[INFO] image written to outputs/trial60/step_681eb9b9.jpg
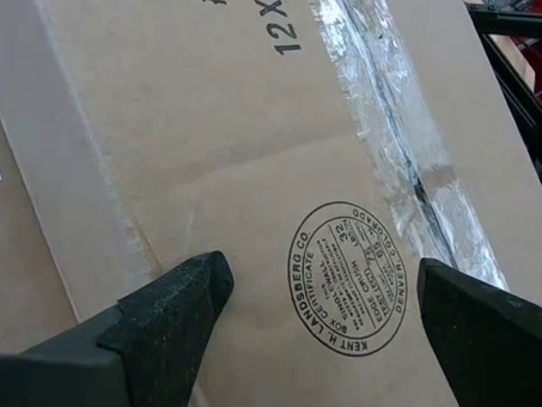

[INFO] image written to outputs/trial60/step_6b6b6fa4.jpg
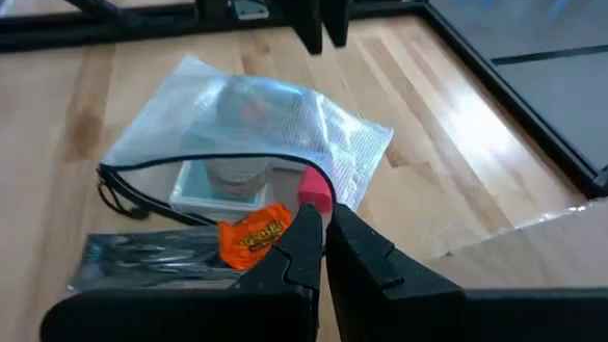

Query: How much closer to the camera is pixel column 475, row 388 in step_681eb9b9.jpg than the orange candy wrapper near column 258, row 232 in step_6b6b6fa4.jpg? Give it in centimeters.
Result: 23.7 cm.
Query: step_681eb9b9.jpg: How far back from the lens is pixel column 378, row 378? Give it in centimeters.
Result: 13.1 cm.
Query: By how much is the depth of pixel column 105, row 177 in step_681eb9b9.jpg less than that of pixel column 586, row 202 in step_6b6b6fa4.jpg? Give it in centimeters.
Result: 27.4 cm.
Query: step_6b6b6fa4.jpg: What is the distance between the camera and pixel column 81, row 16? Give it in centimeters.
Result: 52.3 cm.
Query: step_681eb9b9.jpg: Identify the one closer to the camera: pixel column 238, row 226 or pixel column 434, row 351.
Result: Pixel column 434, row 351.
